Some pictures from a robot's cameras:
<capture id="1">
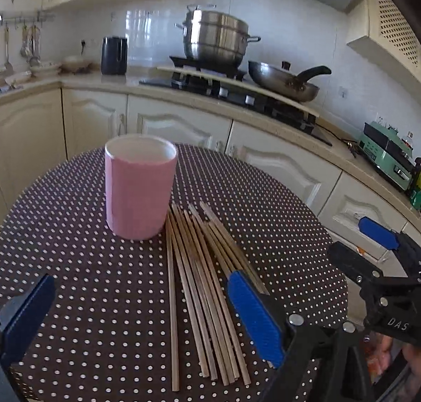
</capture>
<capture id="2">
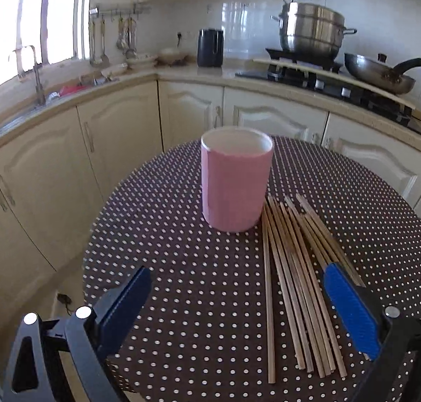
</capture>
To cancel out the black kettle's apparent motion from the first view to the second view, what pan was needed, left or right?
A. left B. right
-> B.
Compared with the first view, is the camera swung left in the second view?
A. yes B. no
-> A.
